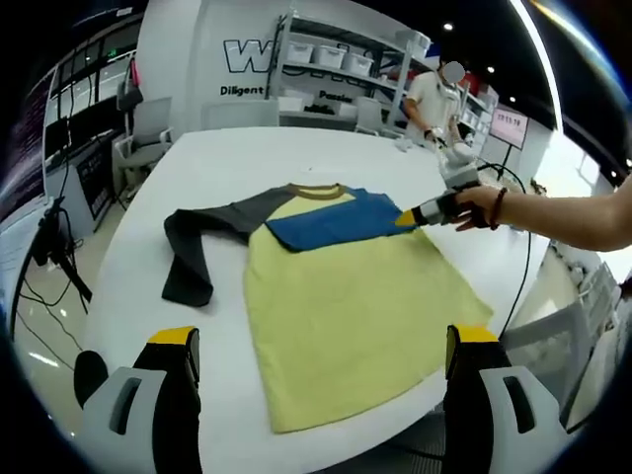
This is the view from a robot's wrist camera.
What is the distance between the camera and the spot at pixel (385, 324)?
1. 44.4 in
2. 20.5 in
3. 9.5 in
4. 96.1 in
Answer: 3. 9.5 in
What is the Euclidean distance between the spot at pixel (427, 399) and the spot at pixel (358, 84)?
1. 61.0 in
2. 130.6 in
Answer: 2. 130.6 in
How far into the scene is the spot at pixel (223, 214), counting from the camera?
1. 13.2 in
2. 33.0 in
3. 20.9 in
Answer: 1. 13.2 in
